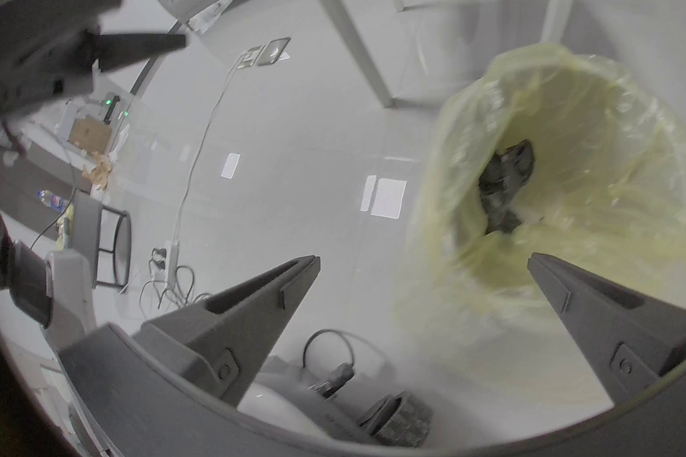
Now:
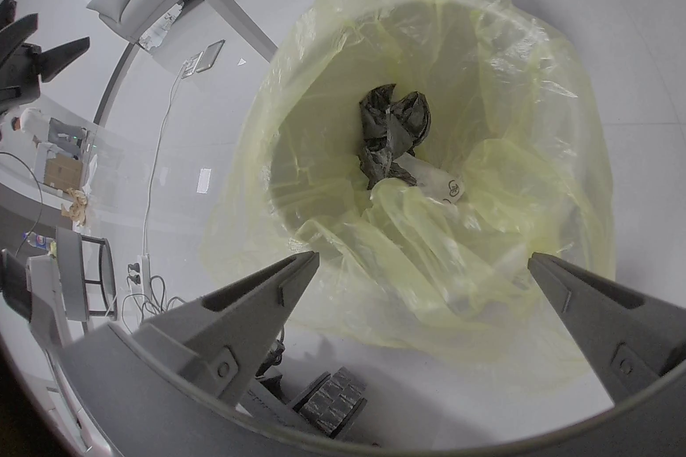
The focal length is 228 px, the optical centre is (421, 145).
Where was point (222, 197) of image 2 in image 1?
[281, 201]
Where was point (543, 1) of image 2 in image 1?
[620, 51]
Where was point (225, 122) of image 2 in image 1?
[289, 122]
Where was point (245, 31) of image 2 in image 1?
[347, 38]
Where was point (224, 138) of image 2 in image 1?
[288, 138]
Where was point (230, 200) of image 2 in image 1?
[291, 206]
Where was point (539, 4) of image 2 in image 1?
[617, 54]
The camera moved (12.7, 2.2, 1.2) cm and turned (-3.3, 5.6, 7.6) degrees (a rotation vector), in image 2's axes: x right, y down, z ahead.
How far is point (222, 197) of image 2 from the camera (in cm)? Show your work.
Match in image 1: (281, 201)
Lens distortion: too large to triangulate
Depth by eye ≈ 43.7 cm
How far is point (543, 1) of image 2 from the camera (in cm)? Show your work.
Match in image 1: (620, 51)
Lens distortion: too large to triangulate
Depth by eye ≈ 45.6 cm
